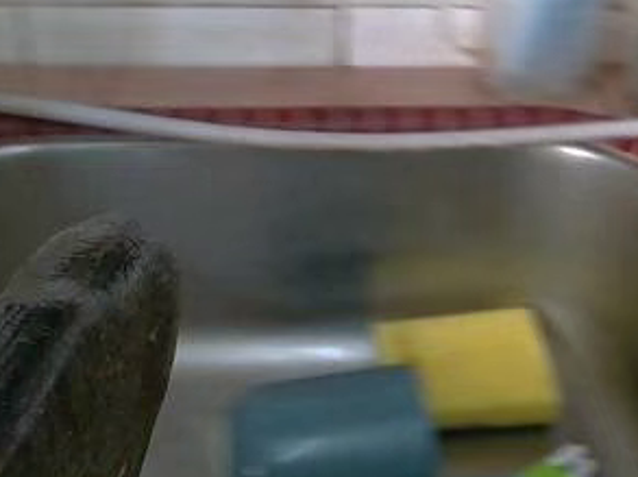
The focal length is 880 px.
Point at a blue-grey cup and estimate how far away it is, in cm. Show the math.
Pixel: (334, 454)
Edges: (231, 472), (438, 445)
Span in the image = √((438 − 231)² + (472 − 445)²) = 209 px
Physical span ≈ 9.1 cm
Distance = focal length × physical span / span in the image = 880 × 9.1 / 209 = 38.3 cm
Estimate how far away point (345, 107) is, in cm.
47.7
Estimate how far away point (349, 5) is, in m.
0.513
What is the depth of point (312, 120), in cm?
46.2
